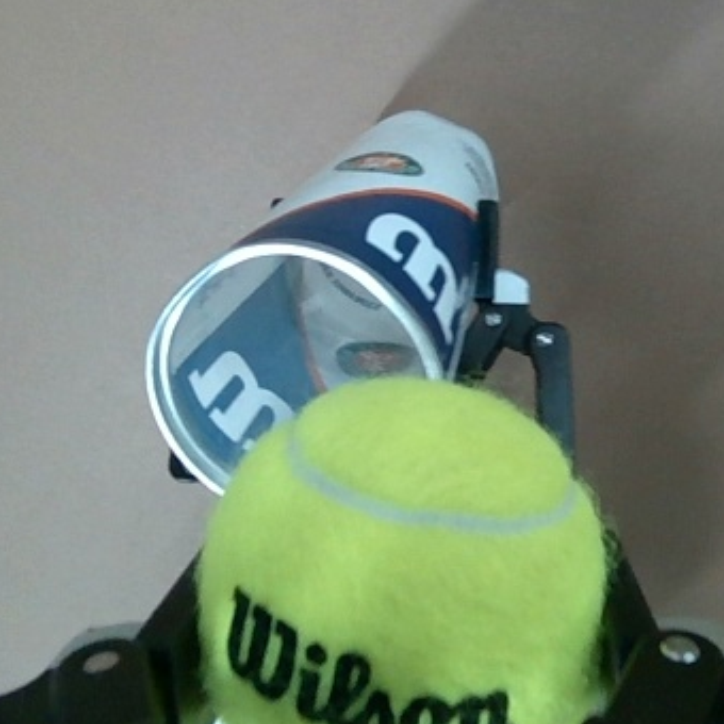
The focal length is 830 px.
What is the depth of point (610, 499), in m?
0.44
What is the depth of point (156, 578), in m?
0.50
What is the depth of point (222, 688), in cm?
11.3
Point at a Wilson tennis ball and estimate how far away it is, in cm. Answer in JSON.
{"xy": [403, 569], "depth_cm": 10.9}
